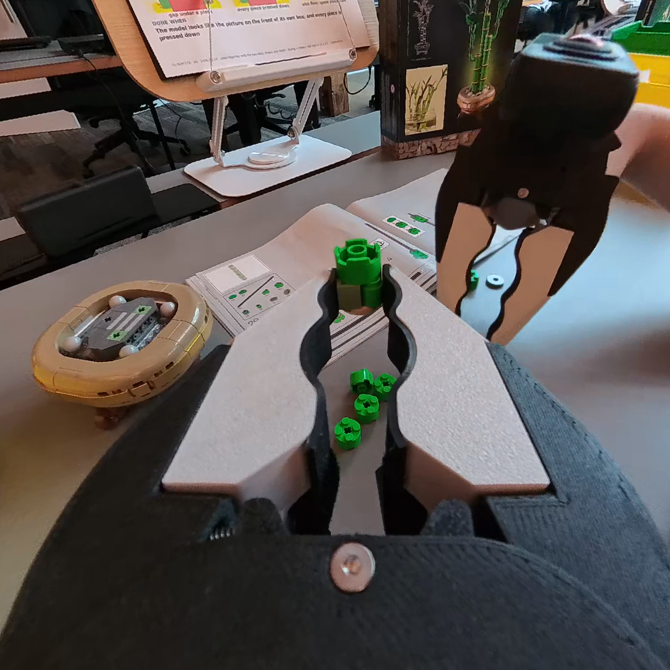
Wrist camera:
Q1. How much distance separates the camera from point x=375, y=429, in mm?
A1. roughly 242 millimeters

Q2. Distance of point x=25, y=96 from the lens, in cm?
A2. roughly 127.0 centimeters

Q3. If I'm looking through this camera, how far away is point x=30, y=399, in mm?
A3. roughly 286 millimeters

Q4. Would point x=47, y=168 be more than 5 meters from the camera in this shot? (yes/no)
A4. no

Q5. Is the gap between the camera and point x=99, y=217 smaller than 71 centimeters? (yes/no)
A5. yes

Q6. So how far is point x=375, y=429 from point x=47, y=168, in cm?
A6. roughly 339.2 centimeters

